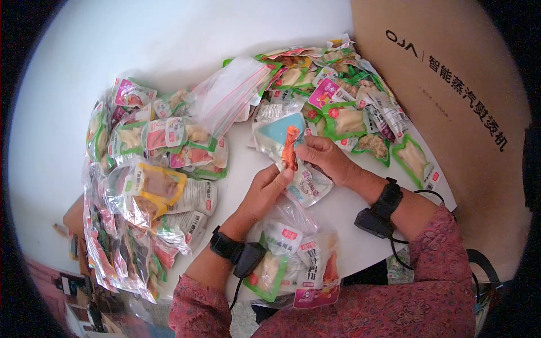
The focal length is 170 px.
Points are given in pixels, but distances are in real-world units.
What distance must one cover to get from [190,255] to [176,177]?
0.171 meters

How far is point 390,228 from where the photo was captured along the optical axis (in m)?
0.232

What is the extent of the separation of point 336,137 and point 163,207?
367 mm

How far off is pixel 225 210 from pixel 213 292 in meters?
0.179

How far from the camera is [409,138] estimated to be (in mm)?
302

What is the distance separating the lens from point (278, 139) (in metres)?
0.265

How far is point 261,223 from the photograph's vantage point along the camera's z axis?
307 millimetres

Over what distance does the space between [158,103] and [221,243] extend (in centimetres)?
41.2

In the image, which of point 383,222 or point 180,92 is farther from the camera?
point 180,92

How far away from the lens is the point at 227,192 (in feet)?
1.227

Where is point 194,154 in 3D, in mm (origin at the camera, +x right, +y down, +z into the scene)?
(-172, -33, 352)

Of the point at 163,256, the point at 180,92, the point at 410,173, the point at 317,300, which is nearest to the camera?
the point at 317,300

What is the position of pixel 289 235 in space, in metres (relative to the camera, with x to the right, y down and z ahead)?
(0.027, 0.111, 0.271)

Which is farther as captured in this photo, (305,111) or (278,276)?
(305,111)

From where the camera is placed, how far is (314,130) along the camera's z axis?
0.363 meters

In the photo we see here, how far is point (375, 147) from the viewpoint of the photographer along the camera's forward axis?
30.2 centimetres

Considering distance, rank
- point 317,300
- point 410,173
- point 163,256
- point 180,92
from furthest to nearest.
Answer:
1. point 180,92
2. point 163,256
3. point 410,173
4. point 317,300

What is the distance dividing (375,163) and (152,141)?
1.569 feet

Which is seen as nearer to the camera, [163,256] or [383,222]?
[383,222]

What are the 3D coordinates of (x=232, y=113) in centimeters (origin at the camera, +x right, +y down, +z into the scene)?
(-9.3, -12.7, 37.3)

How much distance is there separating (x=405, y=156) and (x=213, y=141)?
428mm

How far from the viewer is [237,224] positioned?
27.2 cm

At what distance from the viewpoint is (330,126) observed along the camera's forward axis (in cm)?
34.2
